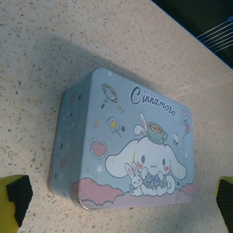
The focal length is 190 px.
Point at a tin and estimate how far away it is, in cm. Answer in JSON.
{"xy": [124, 145], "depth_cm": 18.5}
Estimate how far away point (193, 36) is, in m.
0.52
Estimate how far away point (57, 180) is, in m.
0.18
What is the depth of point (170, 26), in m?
0.45
